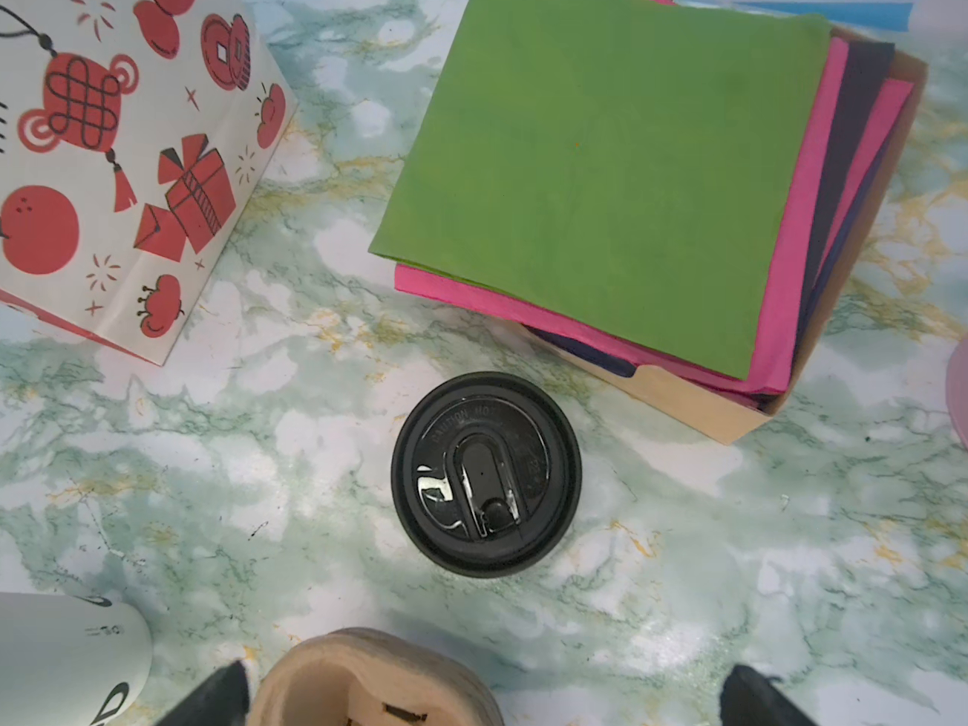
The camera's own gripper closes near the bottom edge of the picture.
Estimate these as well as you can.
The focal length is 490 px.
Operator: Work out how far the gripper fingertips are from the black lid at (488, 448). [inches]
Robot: Close to 5.2 in.
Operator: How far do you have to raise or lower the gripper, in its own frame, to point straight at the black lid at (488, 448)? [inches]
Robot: Move 1.1 in down.
